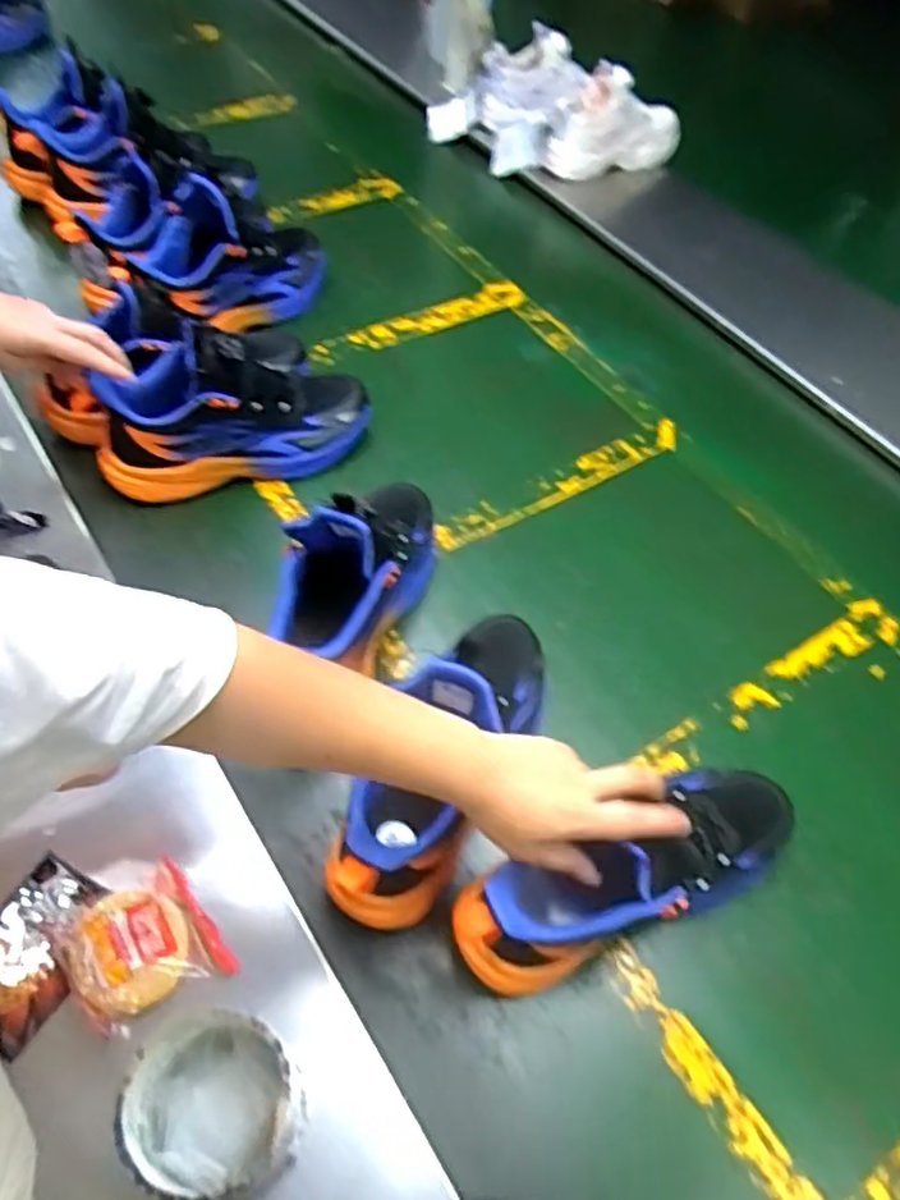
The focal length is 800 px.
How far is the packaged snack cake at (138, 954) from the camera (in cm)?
51.8
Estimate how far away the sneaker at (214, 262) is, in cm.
89.6
